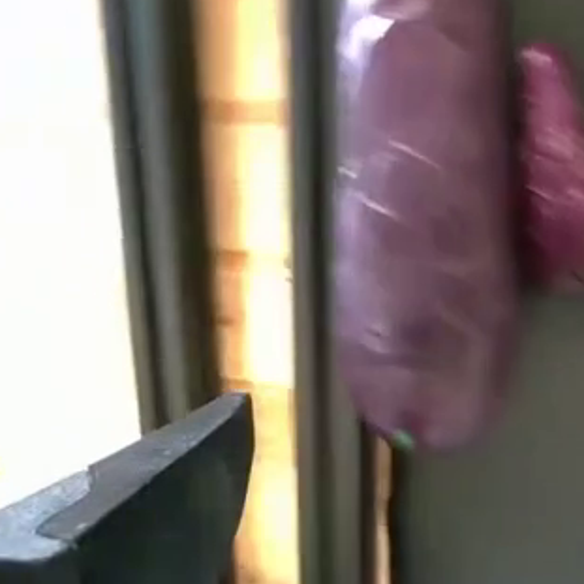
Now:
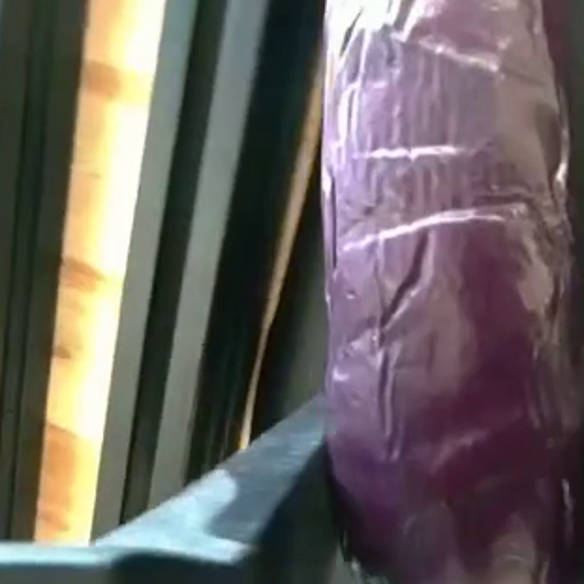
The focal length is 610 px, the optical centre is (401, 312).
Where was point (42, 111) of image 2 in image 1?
[185, 145]
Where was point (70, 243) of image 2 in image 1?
[220, 237]
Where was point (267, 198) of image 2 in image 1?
hidden
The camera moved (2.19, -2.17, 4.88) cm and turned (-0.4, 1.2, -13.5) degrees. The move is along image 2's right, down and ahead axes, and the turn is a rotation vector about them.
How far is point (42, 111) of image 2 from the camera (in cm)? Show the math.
In image 1: (185, 145)
Lens distortion: small
With the camera's turn undone = (185, 145) rotated by (0.4, -1.2, 13.5) degrees = (216, 91)
Shift in x = 216 - 42 = 174 px
Pixels from centre = 216 - 401 = -185 px
Depth = (focal length × move right - pixels from centre × move ahead) / shift = (610 × 2.19 - (-185) × 4.88) / 174 = (1335.9 - (-902.8)) / 174 = 2238.7 / 174 = 12.9 cm
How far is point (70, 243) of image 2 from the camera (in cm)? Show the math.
In image 1: (220, 237)
Lens distortion: small
With the camera's turn undone = (220, 237) rotated by (0.4, -1.2, 13.5) degrees = (229, 190)
Shift in x = 229 - 70 = 159 px
Pixels from centre = 229 - 401 = -172 px
Depth = (focal length × move right - pixels from centre × move ahead) / shift = (610 × 2.19 - (-172) × 4.88) / 159 = (1335.9 - (-839.36)) / 159 = 2175.26 / 159 = 13.7 cm
